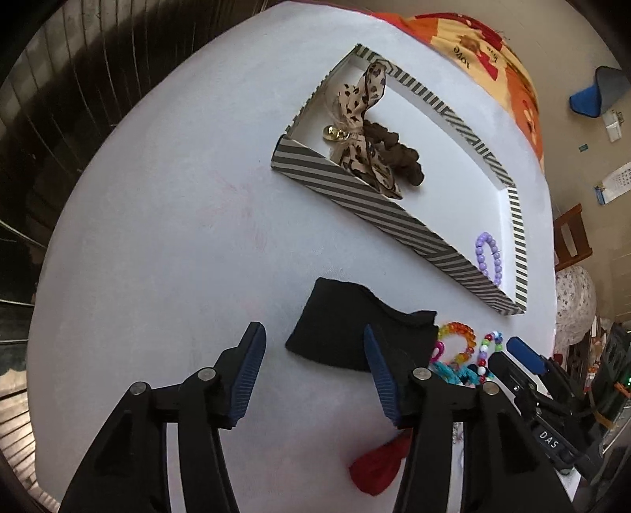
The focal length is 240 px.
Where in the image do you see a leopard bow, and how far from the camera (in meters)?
(363, 103), 0.166 meters

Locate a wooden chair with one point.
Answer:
(572, 237)

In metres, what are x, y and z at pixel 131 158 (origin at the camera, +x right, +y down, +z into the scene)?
(-0.127, -0.074, 0.121)

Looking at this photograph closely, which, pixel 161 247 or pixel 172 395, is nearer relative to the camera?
pixel 172 395

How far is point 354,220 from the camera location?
17.7 centimetres

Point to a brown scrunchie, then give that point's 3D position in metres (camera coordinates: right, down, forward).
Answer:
[398, 154], at (0.069, -0.091, 0.177)

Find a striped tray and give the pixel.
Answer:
(347, 197)

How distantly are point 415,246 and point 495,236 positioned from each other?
0.195m

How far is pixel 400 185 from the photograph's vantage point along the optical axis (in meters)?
0.207

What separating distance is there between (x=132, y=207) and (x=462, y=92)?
0.483 meters

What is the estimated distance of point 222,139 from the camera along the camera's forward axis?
0.149 m

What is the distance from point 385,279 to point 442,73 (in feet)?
1.244

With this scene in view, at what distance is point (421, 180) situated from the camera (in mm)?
201

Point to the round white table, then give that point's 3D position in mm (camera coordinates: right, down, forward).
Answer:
(158, 237), at (-94, -17, 123)

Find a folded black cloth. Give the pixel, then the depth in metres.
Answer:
(355, 316), 0.132 metres

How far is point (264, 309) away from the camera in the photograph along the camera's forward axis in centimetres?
14.1

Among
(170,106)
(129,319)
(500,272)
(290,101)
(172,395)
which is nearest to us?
(172,395)

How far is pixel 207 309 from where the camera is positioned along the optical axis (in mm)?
128

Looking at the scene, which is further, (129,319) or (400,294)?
(400,294)

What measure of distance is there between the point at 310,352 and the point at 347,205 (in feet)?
0.339

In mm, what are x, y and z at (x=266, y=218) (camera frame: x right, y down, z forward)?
(-31, -30, 152)

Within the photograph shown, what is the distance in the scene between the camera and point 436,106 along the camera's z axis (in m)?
0.246

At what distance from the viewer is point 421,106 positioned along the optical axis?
0.255m
